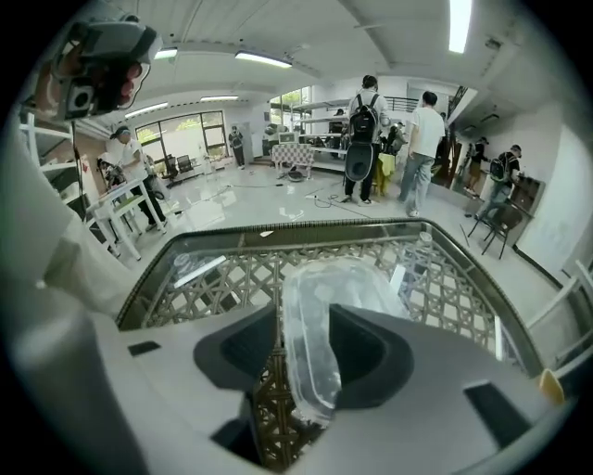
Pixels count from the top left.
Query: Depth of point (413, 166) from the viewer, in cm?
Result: Approx. 149 centimetres.
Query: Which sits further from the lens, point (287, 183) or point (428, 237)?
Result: Point (287, 183).
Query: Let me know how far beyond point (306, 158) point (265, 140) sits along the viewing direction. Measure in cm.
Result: Approx. 291 centimetres.
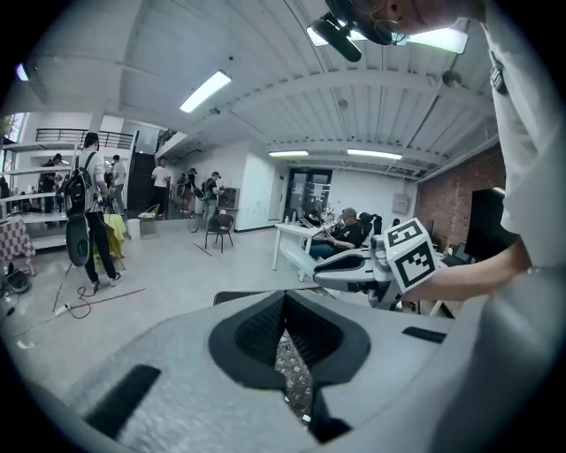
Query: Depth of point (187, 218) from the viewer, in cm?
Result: Approx. 351 centimetres.
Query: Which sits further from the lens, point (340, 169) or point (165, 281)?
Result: Point (340, 169).
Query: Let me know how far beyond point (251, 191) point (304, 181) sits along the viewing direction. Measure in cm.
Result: Approx. 87 centimetres.
